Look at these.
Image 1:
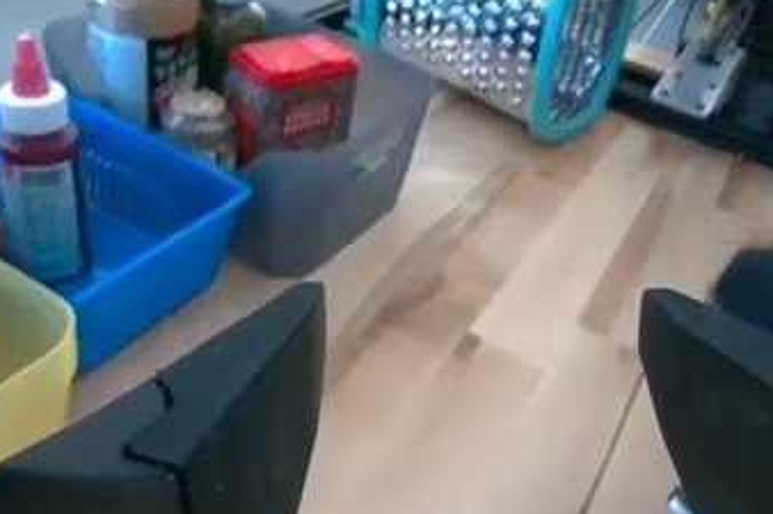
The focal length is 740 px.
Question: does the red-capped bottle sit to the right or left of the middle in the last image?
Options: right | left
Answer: left

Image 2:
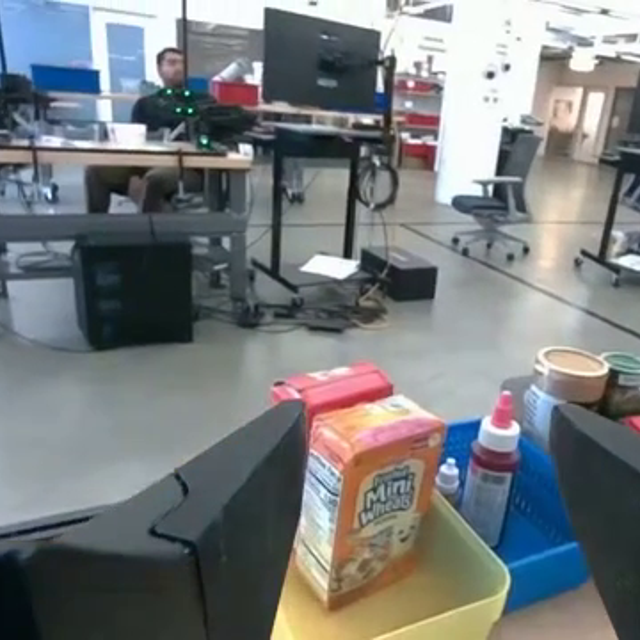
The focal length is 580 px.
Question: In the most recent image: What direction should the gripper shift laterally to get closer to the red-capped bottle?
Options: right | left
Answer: right

